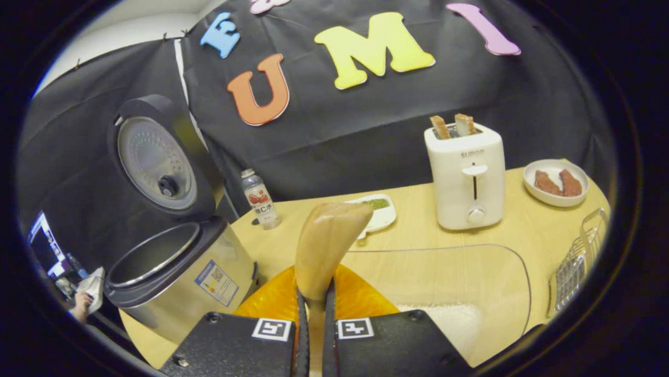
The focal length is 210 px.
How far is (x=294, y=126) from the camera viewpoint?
0.671 m

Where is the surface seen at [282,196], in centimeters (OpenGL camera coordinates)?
(-20.5, -3.4, -76.8)

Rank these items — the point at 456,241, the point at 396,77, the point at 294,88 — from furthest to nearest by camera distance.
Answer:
the point at 294,88
the point at 396,77
the point at 456,241

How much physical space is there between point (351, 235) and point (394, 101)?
607 millimetres

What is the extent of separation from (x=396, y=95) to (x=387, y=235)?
18.89 inches

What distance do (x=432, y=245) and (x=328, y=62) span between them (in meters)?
0.688

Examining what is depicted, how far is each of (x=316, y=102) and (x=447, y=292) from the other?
68.2 centimetres

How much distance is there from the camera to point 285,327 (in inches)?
2.38

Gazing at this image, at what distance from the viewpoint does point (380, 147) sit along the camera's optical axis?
62.8 cm

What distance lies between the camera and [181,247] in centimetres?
16.5

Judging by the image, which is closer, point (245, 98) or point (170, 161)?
point (170, 161)

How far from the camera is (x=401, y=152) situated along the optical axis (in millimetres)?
611

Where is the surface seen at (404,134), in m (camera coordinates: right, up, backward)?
(0.225, 0.190, -0.587)

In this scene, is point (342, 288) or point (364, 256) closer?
point (342, 288)

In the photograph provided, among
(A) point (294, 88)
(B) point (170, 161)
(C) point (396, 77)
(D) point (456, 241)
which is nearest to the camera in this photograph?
(B) point (170, 161)

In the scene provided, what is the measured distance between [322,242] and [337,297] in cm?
4.0

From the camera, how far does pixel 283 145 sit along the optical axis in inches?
27.74

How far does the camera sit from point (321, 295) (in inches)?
3.88

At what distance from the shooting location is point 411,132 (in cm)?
57.7

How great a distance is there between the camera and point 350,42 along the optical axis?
1.712ft

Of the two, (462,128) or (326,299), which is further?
(462,128)

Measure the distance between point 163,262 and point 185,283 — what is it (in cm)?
3.4

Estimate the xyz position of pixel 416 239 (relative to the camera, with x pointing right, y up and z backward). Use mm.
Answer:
(148, -102, -328)
